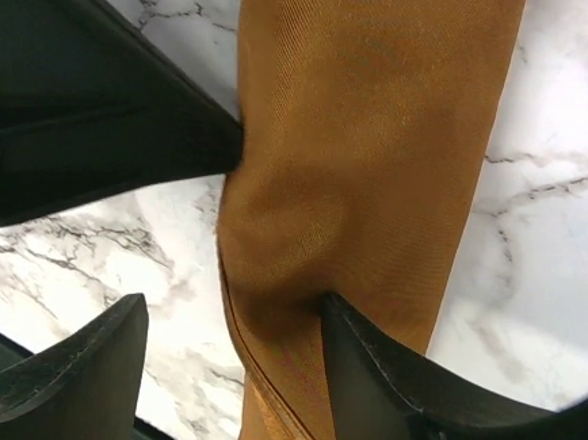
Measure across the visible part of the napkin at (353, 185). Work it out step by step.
True size ≈ 6.3 cm
Edge pixels: (243, 155), (466, 217)
Size in pixels = sqrt((466 - 243)^2 + (217 - 155)^2) = 231 px
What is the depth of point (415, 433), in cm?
6.5
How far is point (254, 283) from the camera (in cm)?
14.4
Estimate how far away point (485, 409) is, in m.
0.069
